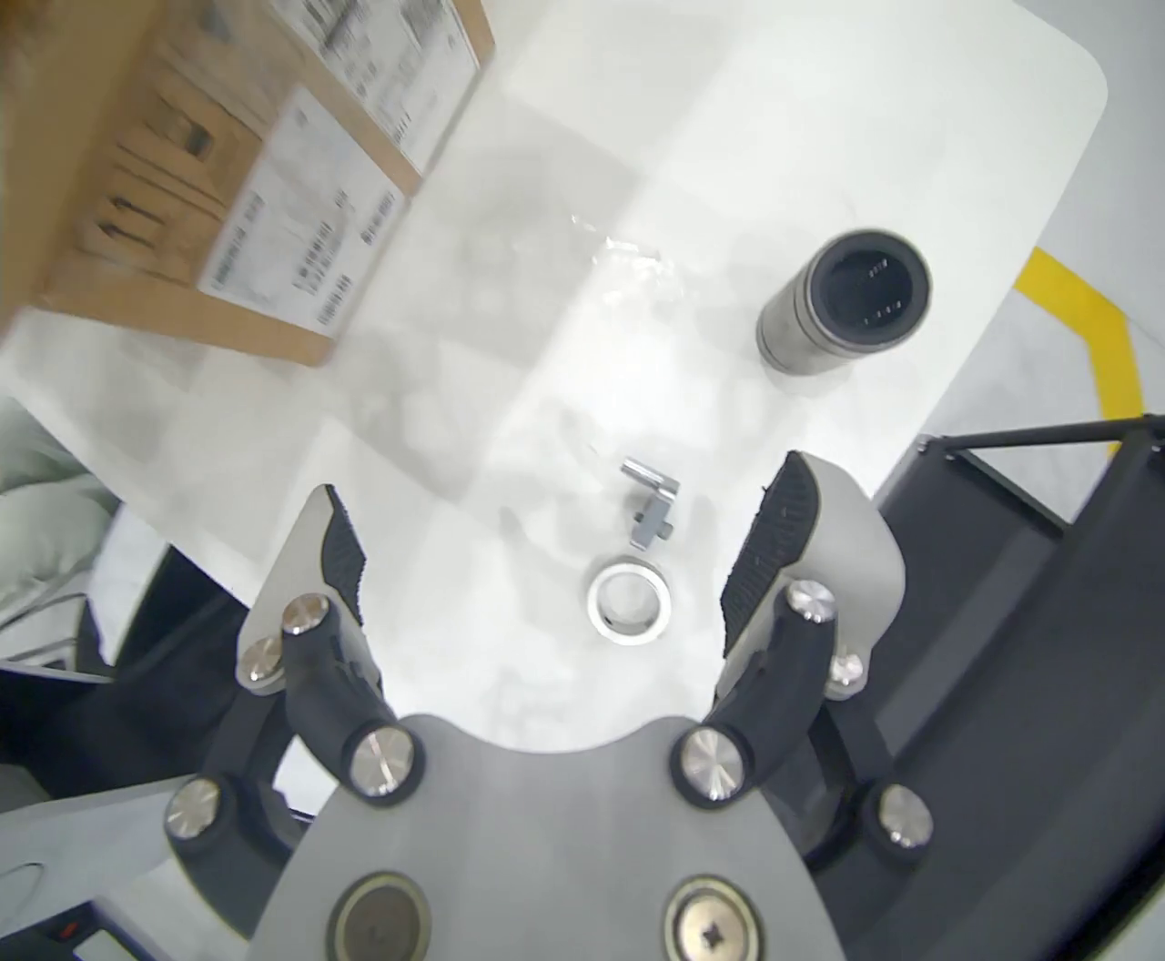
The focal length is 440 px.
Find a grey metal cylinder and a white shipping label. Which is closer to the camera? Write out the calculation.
Grey metal cylinder: at (859, 298), depth ~ 18.2 cm
White shipping label: at (309, 221), depth ~ 21.9 cm
Comparison: 18.2 < 21.9
Closer to the camera: grey metal cylinder
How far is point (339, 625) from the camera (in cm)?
7.8
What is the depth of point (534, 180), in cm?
26.0
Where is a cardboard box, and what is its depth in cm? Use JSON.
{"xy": [212, 171], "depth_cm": 16.6}
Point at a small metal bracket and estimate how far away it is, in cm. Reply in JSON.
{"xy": [653, 525], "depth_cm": 23.9}
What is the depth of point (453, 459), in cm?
27.7
